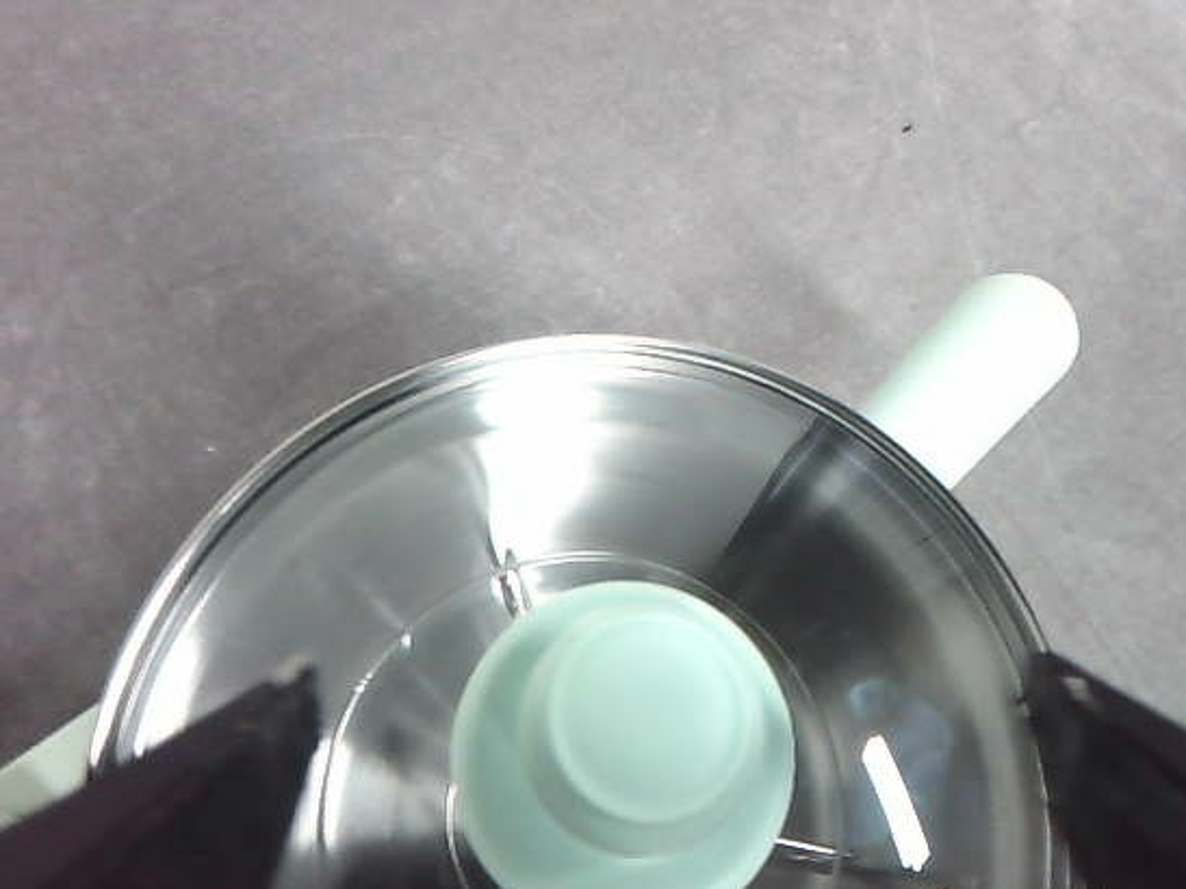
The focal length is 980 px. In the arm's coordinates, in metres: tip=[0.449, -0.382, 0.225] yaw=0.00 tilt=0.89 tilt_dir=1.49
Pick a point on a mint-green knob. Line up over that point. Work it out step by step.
Mint-green knob: pixel (623, 755)
Spot straight below the gripper: (683, 688)
Gap right in the image ≈ -0.007 m
Gap up in the image ≈ -0.008 m
Image right, in the arm's axes = (cos(yaw), sin(yaw)) = (cos(0.00), sin(0.00)) = (1.000, 0.000)
Image up, in the arm's axes = (-sin(yaw), cos(yaw)) = (0.000, 1.000)
Move = gap right × image right + gap up × image up = -0.007 × (1.000, 0.000) + (-0.008) × (0.000, 1.000) = (-0.007, -0.008) m
Target = tip + move = (0.449, -0.382) + (-0.007, -0.008) = (0.442, -0.390) m
Length of the move = √((-0.007)² + (-0.008)²) = 0.011 m
Already lined up (within 0.02 m)? 0.011 < 0.02, so yes
